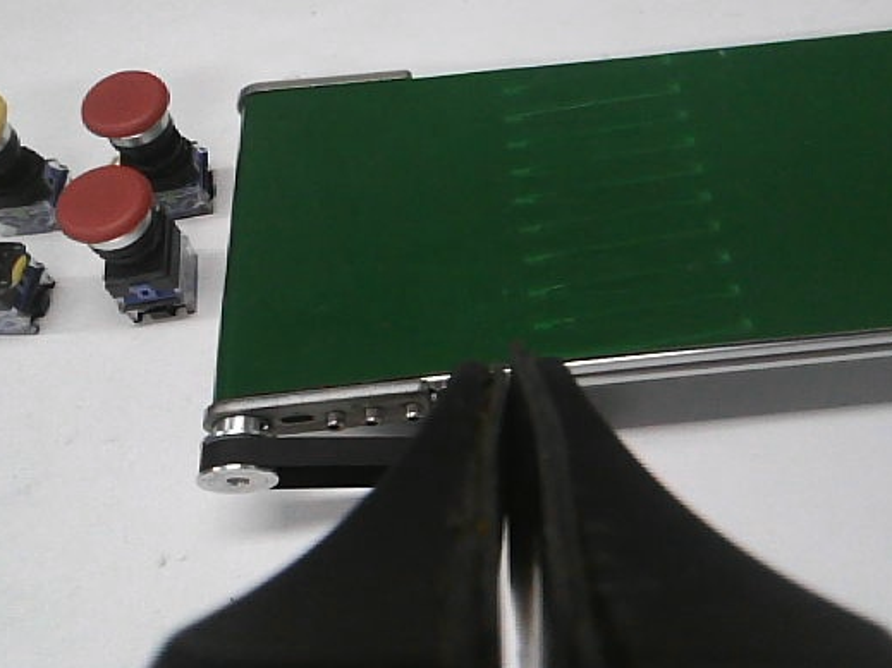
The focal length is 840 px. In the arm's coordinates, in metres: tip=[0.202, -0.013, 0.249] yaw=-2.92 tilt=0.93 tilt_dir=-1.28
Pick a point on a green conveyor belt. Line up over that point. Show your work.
Green conveyor belt: pixel (855, 182)
Going straight down, the gripper lands at: (541, 664)
Error right in the picture ≈ 0.132 m
Error up in the picture ≈ 0.171 m
Picture right, in the arm's axes = (cos(yaw), sin(yaw)) = (cos(-2.92), sin(-2.92)) = (-0.976, -0.220)
Picture up, in the arm's axes = (-sin(yaw), cos(yaw)) = (0.220, -0.976)
Move = error right × picture right + error up × picture up = 0.132 × (-0.976, -0.220) + 0.171 × (0.220, -0.976) = (-0.091, -0.196) m
Goal = tip + move = (0.202, -0.013) + (-0.091, -0.196) = (0.111, -0.209) m
Distance to move = √((-0.091)² + (-0.196)²) = 0.216 m
Already lined up (within 0.02 m)? 0.216 ≥ 0.02, so no
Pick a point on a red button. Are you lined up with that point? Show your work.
Red button: pixel (126, 105)
Going straight down, the gripper lands at: (541, 664)
Error right in the picture ≈ -0.179 m
Error up in the picture ≈ 0.211 m
Picture right, in the arm's axes = (cos(yaw), sin(yaw)) = (cos(-2.92), sin(-2.92)) = (-0.976, -0.220)
Picture up, in the arm's axes = (-sin(yaw), cos(yaw)) = (0.220, -0.976)
Move = error right × picture right + error up × picture up = -0.179 × (-0.976, -0.220) + 0.211 × (0.220, -0.976) = (0.221, -0.167) m
Goal = tip + move = (0.202, -0.013) + (0.221, -0.167) = (0.423, -0.180) m
Distance to move = √(0.221² + (-0.167)²) = 0.277 m
Lined up (within 0.02 m)? 0.277 ≥ 0.02, so no
